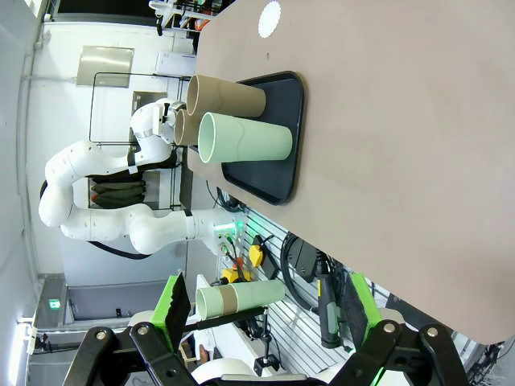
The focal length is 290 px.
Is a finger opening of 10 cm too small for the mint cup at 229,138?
Nope.
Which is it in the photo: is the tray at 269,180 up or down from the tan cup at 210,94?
Down.
